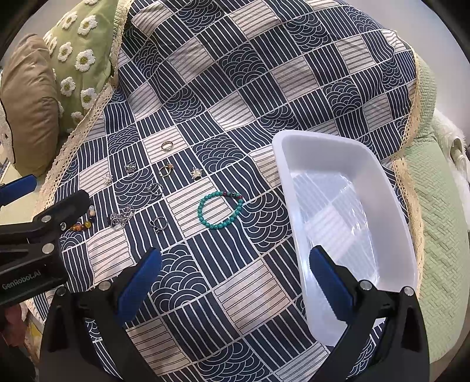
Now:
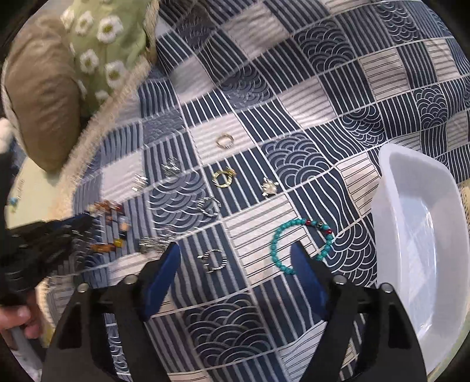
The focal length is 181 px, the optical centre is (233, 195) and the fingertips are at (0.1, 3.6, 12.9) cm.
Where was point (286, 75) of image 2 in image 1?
[214, 93]
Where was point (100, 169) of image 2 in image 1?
[76, 173]
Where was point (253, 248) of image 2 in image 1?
[186, 213]
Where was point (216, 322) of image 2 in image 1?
[164, 270]
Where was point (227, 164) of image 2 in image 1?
[168, 161]
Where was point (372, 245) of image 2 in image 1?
[284, 208]
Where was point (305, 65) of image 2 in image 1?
[227, 83]
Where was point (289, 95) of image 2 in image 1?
[217, 107]
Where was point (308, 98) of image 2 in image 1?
[231, 108]
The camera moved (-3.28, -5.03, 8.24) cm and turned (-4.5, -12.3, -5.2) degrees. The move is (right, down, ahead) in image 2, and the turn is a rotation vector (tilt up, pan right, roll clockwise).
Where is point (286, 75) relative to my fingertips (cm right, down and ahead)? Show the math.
In image 1: (214, 93)
Lens distortion: too large to triangulate
Estimated depth ≈ 22.6 cm
Right of the camera ≈ 8.2 cm
Down from the camera ≈ -18.4 cm
Offset = (right, down, depth) − fingertips = (8.2, -18.4, 22.6) − (0.1, 3.6, 12.9) = (8.1, -22.0, 9.7) cm
If I closed now, would that point be between the fingertips? no
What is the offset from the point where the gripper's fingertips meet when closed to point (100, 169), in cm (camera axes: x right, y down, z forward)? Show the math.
In image 1: (76, 173)
Lens distortion: too large to triangulate
Estimated depth ≈ 23.1 cm
Right of the camera ≈ -21.3 cm
Down from the camera ≈ -4.2 cm
Offset = (right, down, depth) − fingertips = (-21.3, -4.2, 23.1) − (0.1, 3.6, 12.9) = (-21.4, -7.8, 10.2) cm
If I closed now, would that point be between the fingertips? no
